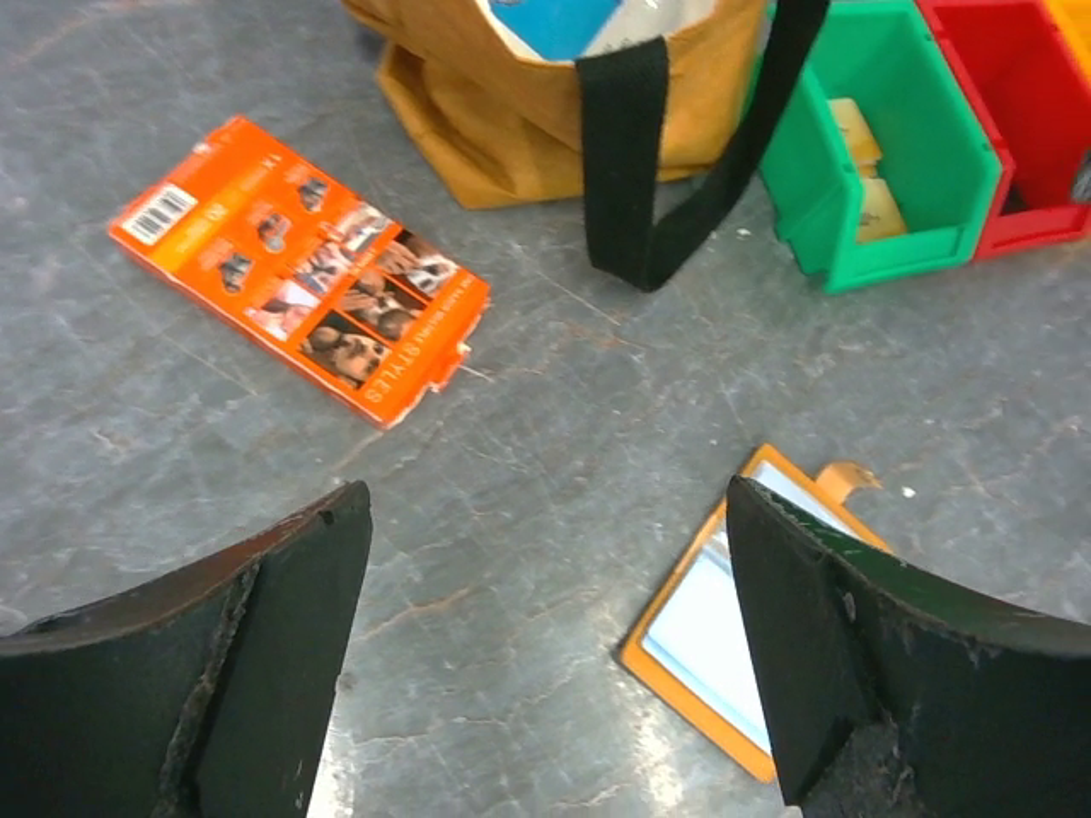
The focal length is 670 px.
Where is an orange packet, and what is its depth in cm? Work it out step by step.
Location: (300, 264)
Opposite edges: (169, 174), (454, 370)
Apparent size = √((454 − 169)² + (370 − 174)²) = 346 px
Real size ≈ 18.6 cm
Distance from the camera = focal length × real size / apparent size = 670 × 18.6 / 346 = 36.0 cm
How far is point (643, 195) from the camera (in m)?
0.28
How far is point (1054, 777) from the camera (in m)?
0.06
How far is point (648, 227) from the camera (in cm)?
30.7
